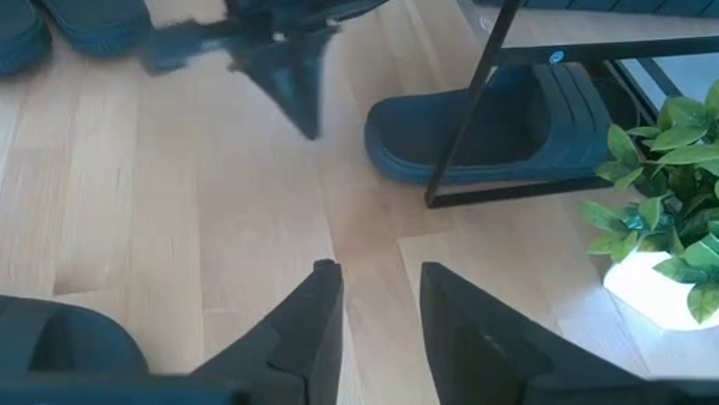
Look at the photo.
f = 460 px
From the lens, the spot at x=477, y=388 is about 74 mm away.
Comparing how far the spot at x=162, y=398 and the spot at x=332, y=206 are from the camera, the farther is the spot at x=332, y=206.
From the camera's viewpoint, the closer of the spot at x=326, y=333 and the spot at x=44, y=313 is the spot at x=326, y=333.
